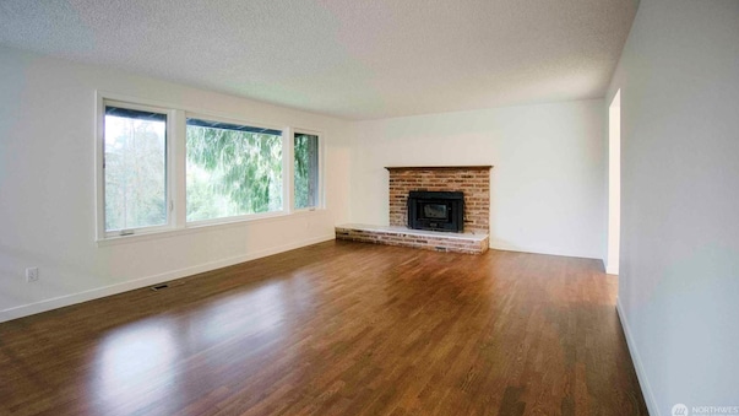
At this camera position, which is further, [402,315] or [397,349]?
[402,315]

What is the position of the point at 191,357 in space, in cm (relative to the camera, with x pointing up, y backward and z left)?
(-107, -262, 127)

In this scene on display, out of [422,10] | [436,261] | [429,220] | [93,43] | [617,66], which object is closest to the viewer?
[422,10]

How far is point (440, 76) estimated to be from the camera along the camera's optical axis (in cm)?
442

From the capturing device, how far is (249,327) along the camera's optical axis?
10.4 feet

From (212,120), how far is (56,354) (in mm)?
3457

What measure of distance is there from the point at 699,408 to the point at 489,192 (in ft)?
17.6

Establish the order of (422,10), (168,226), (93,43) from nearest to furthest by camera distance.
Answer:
(422,10) < (93,43) < (168,226)

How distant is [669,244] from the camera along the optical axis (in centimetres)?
185

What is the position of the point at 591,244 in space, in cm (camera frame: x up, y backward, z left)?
(-58, -589, -347)

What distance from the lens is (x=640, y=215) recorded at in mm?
2519

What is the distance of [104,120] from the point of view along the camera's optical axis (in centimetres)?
403

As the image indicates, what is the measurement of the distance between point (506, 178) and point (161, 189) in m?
5.37

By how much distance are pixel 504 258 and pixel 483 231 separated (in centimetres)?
91

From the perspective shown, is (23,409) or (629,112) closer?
(23,409)

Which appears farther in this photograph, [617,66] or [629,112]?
[617,66]

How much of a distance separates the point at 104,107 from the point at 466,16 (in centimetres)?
384

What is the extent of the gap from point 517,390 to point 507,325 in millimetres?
1024

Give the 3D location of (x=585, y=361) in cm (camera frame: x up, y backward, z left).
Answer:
(-106, -259, -149)

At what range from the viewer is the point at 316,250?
6.45 m

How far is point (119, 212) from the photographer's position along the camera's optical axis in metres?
4.22

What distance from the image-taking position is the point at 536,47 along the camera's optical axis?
3460mm

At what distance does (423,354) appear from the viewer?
8.81 ft
